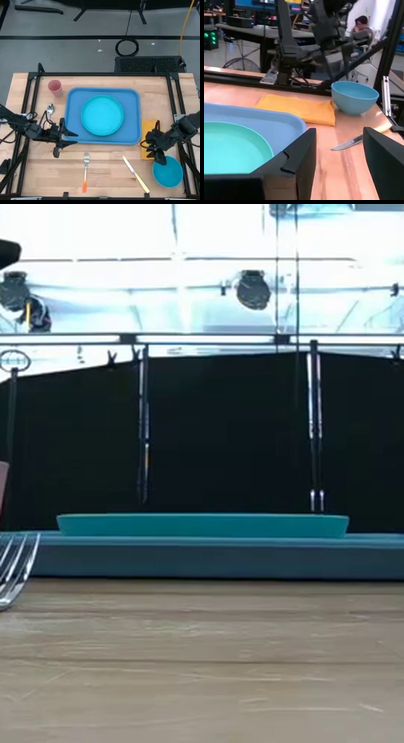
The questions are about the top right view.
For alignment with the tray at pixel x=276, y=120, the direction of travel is left.
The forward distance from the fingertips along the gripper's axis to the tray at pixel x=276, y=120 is 323 millimetres.
